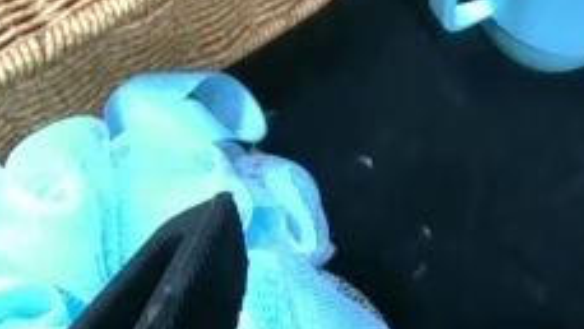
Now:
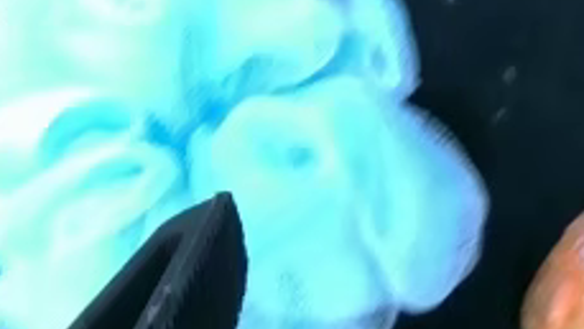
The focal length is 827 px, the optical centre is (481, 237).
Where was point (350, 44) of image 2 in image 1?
[265, 216]
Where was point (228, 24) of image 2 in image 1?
[145, 207]
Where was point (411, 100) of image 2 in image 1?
[325, 267]
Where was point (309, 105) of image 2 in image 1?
hidden
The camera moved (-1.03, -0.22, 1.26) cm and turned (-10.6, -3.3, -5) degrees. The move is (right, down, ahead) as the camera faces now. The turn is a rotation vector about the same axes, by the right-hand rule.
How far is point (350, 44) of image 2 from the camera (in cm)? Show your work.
Same point in image 1: (265, 216)
Lens distortion: small
Corrected for the turn = (265, 216) rotated by (10.6, 3.3, 5) degrees = (320, 45)
Parallax in x = 320 - 350 = -30 px
Pixels from centre = 320 - 481 = -161 px
Depth = (focal length * move right - pixels from centre * move ahead) / parallax = (827 * (-1.03) - (-161) * 1.26) / (-30) = (-851.81 - (-202.86)) / (-30) = -648.95 / (-30) = 21.6 cm
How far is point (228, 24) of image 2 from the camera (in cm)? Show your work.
Same point in image 1: (145, 207)
Lens distortion: small
Corrected for the turn = (145, 207) rotated by (10.6, 3.3, 5) degrees = (202, 26)
Parallax in x = 202 - 228 = -26 px
Pixels from centre = 202 - 481 = -279 px
Depth = (focal length * move right - pixels from centre * move ahead) / parallax = (827 * (-1.03) - (-279) * 1.26) / (-26) = (-851.81 - (-351.54)) / (-26) = -500.27 / (-26) = 19.2 cm
